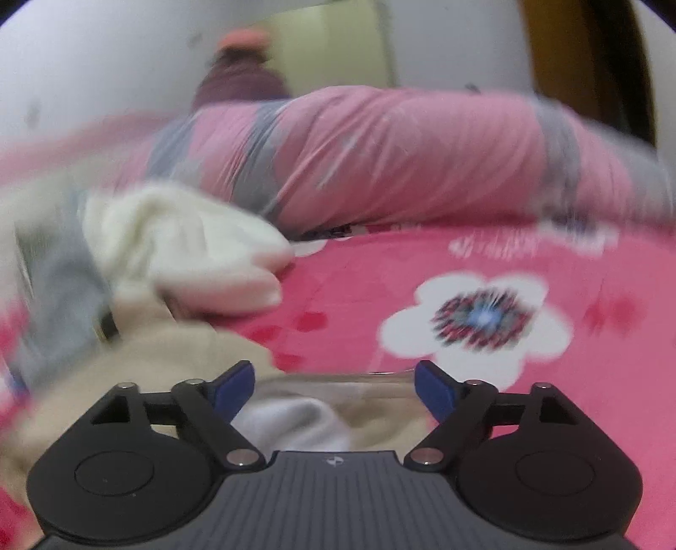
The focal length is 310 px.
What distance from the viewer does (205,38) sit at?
153.2 cm

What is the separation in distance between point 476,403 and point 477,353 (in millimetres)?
271

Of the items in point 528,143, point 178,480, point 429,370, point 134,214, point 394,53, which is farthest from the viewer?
point 394,53

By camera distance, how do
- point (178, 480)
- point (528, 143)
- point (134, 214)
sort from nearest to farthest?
point (178, 480), point (134, 214), point (528, 143)

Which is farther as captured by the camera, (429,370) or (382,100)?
(382,100)

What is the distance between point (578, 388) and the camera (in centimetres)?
24.0

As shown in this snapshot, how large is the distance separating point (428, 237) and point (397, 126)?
221 millimetres

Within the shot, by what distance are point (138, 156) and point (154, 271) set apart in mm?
459

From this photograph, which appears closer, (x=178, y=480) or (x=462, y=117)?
(x=178, y=480)

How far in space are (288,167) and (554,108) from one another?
2.141 feet

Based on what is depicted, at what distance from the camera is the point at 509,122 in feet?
1.631

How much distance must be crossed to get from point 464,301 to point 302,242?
38.9 centimetres

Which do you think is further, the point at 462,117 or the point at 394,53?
the point at 394,53

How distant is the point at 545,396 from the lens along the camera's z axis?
76 mm

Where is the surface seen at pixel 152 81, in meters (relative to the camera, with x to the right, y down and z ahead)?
(-1.000, -1.122, 1.226)

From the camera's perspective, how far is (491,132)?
503 millimetres

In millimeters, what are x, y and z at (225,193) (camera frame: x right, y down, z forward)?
(-238, -203, 630)

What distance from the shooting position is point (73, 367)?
0.300 metres

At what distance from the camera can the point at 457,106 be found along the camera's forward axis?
0.515 m

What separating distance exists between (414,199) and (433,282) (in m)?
0.214

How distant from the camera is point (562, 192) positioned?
1.809 feet

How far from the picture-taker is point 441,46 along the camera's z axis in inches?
69.07

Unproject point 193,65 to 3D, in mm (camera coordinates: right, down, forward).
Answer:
(-915, -1424, 1498)
